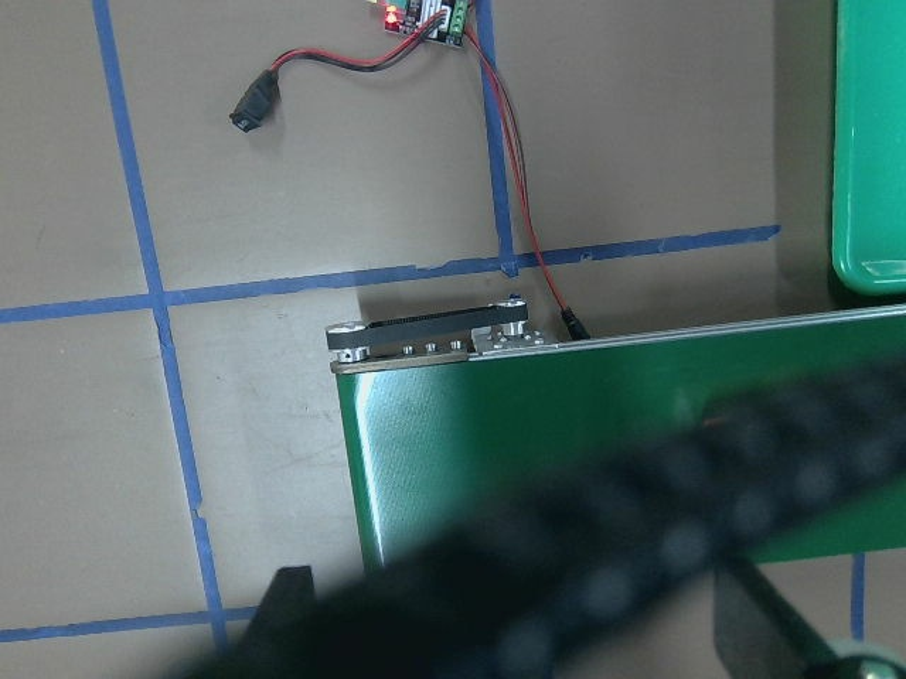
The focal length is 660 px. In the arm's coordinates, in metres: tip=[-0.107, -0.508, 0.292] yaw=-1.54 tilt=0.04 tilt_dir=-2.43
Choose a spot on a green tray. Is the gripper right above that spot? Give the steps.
Green tray: at (869, 163)
Going straight down, the gripper lands at: (472, 385)
Gap right in the image ≈ 0.267 m
Gap up in the image ≈ 0.131 m
Image right, in the arm's axes = (cos(yaw), sin(yaw)) = (cos(-1.54), sin(-1.54)) = (0.031, -1.000)
Image up, in the arm's axes = (-sin(yaw), cos(yaw)) = (1.000, 0.031)
Move = gap right × image right + gap up × image up = 0.267 × (0.031, -1.000) + 0.131 × (1.000, 0.031) = (0.139, -0.263) m
Goal = tip + move = (-0.107, -0.508) + (0.139, -0.263) = (0.032, -0.771) m
Distance to move = √(0.139² + (-0.263)²) = 0.297 m
Lined up (within 0.02 m)? 0.297 ≥ 0.02, so no
